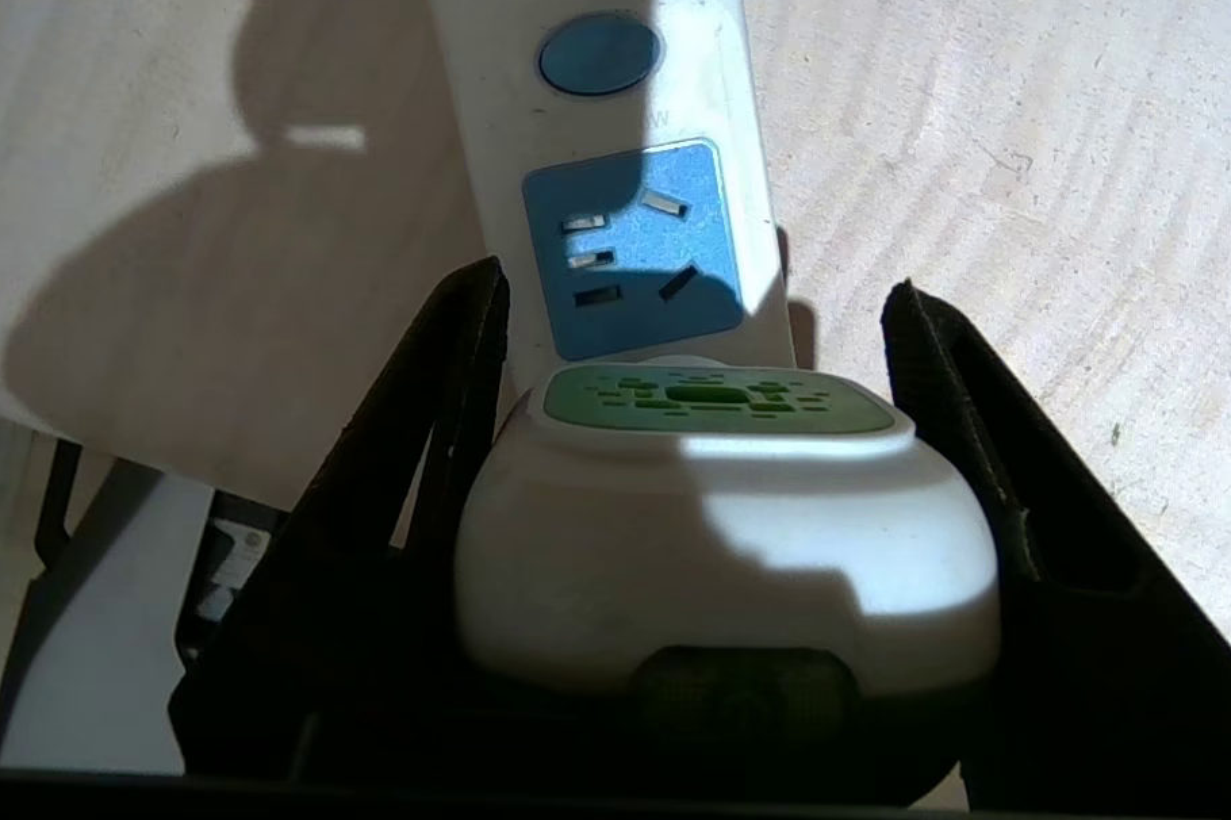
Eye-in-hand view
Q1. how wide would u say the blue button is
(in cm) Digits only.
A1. 1.2

